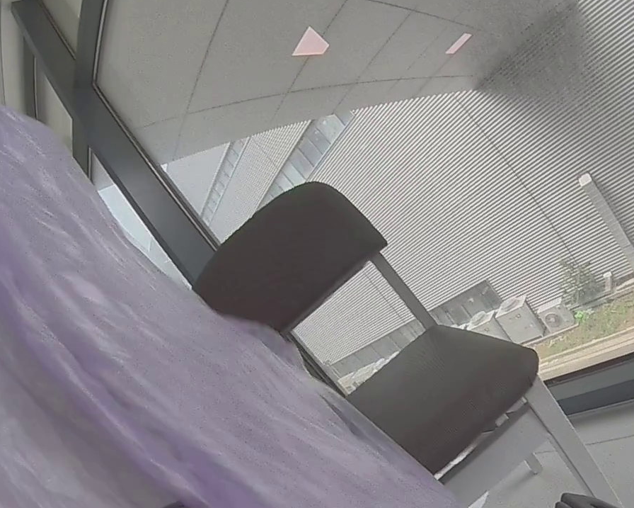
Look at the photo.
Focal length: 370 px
Is it the case that the spot at 371,149 lies farther from the camera than the spot at 104,105? Answer: no
From this vantage point, how far off is the spot at 174,255? Answer in m. No need to be exact. Answer: 1.4
Taking depth into account, what's the distance between the spot at 371,149 and the spot at 201,230? Answer in m. No need to be exact. Answer: 0.8
What distance separates the spot at 96,73 from the spot at 104,105? Answer in m. No need to be exact. Answer: 0.2
What depth does the camera see the spot at 201,230 at? Answer in m. No need to be exact. Answer: 1.5
Tell me the distance from the viewpoint to the spot at 96,73. Answer in m. No need to be exact. Answer: 1.6
How far back from the lens is the spot at 592,267? Answer in m. No need to be exact. Answer: 0.6
